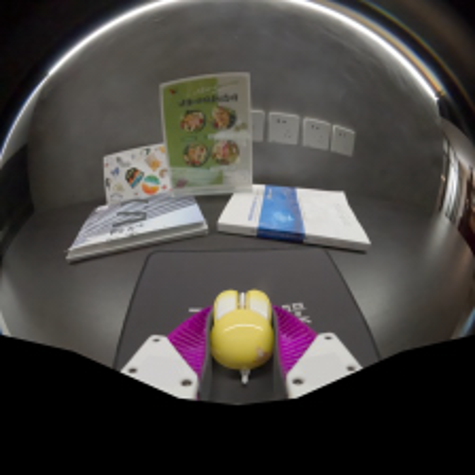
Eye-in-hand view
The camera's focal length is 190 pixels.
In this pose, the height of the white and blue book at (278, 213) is three centimetres.
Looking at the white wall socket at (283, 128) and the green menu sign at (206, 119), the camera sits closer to the green menu sign.
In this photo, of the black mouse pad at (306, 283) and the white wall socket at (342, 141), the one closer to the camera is the black mouse pad.
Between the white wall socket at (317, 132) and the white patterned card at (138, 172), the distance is fifty-two centimetres.
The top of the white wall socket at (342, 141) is twenty-two centimetres above the tabletop.
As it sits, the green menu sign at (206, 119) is thirty-one centimetres tall.
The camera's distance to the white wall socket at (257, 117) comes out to forty-two centimetres.
